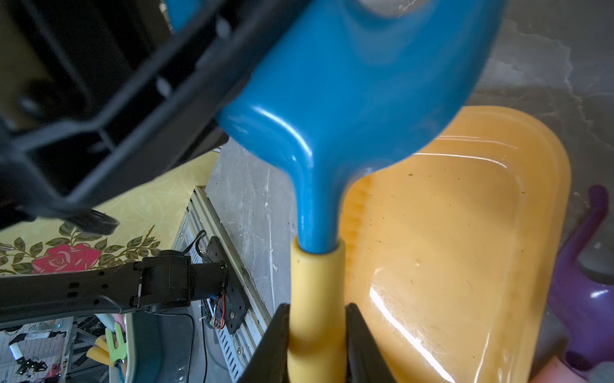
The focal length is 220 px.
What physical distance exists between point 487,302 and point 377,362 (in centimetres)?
17.7

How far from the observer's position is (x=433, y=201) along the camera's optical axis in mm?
218

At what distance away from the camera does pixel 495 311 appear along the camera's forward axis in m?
0.176

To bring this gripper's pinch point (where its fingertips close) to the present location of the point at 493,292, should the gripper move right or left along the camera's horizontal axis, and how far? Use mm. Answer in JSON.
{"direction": "right", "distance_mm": 149}

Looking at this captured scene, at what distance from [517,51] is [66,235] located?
894mm

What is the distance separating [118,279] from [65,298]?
2.07 inches

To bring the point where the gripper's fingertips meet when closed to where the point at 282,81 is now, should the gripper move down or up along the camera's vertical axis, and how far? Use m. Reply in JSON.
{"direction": "up", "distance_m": 0.076}

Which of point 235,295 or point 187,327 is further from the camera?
point 187,327

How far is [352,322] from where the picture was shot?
0.079 meters

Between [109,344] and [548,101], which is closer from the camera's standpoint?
[548,101]

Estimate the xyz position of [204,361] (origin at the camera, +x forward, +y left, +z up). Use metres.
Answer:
(0.449, 0.226, -0.329)

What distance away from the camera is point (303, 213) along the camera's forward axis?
71 mm

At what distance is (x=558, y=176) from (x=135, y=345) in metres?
0.822

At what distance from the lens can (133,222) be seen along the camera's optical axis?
0.603m

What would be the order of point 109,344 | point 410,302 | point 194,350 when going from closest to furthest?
1. point 410,302
2. point 194,350
3. point 109,344

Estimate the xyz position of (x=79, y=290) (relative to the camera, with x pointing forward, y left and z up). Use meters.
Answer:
(0.291, 0.316, -0.124)

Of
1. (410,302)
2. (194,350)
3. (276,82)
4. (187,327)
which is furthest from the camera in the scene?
(187,327)

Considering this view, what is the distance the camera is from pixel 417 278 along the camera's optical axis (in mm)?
217

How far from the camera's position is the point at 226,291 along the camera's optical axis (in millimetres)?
424

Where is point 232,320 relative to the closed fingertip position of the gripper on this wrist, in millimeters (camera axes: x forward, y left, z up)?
(302, 150, -170)

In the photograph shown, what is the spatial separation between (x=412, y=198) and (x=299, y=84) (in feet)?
0.699

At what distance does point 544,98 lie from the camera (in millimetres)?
183

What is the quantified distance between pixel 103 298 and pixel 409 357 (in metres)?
0.401

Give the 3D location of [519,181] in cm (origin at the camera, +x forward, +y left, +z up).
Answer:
(17.7, -17.0, 0.8)

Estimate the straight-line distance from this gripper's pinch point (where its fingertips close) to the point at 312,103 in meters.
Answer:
0.083

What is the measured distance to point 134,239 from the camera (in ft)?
2.071
